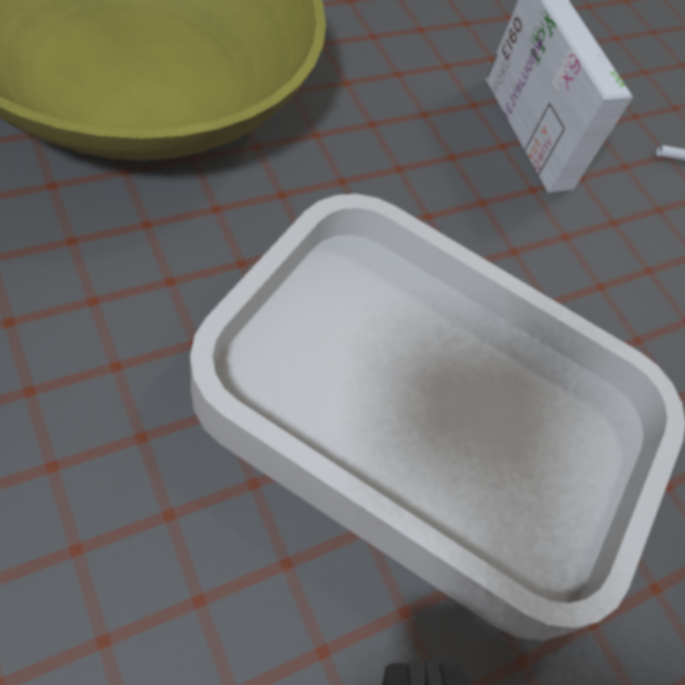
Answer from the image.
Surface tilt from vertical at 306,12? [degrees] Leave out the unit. 20
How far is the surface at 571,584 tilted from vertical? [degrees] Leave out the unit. 90
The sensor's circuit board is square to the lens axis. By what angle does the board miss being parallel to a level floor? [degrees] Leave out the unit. 32
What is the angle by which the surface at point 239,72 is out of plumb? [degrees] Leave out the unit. 62
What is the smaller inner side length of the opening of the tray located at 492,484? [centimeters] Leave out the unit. 7
